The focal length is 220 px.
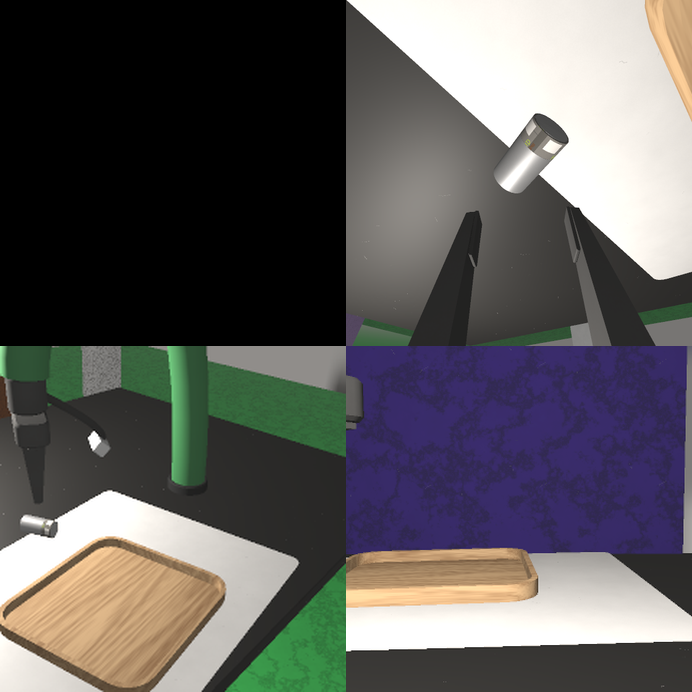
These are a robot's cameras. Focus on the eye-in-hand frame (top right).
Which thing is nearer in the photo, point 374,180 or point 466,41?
point 466,41

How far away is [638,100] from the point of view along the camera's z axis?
165mm

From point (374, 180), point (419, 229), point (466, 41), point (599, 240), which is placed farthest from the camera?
point (599, 240)

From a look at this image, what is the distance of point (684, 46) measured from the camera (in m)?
0.12

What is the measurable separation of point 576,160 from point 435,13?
0.498ft

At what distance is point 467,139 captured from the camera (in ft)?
0.61

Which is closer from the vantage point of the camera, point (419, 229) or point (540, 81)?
point (540, 81)

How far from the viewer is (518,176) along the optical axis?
17.1 cm

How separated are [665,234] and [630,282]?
149mm

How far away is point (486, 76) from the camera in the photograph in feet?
0.50

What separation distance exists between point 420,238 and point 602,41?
0.954 feet

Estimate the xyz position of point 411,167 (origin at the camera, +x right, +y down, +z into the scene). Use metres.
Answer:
(-0.103, -0.005, 0.206)

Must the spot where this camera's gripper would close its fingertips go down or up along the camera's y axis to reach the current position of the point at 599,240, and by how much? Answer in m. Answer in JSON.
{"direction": "down", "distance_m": 0.066}

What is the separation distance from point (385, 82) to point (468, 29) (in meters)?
0.07

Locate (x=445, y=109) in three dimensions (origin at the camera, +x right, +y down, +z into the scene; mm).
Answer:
(-57, -50, 169)

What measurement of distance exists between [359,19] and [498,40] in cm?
8.4

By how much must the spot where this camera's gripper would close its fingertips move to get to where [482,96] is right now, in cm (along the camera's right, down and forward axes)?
(-3.0, -8.3, 3.1)

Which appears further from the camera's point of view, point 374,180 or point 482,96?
point 374,180

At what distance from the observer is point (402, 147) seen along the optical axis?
0.19 m

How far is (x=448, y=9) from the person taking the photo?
0.13 m

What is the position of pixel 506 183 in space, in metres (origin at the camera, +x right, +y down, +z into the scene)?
(-0.010, 0.009, 0.177)

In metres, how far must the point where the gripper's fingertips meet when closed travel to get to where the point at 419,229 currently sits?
0.20

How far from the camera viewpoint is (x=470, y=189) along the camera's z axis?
0.742 ft

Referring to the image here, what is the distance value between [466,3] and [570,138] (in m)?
0.12

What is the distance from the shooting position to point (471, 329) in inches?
22.29

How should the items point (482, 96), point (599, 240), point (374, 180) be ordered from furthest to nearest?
point (599, 240) > point (374, 180) > point (482, 96)
